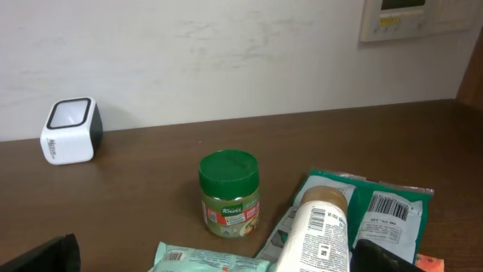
Please work out how wide the green-lidded jar @ (228, 167) is.
A) 61 millimeters
B) 32 millimeters

A

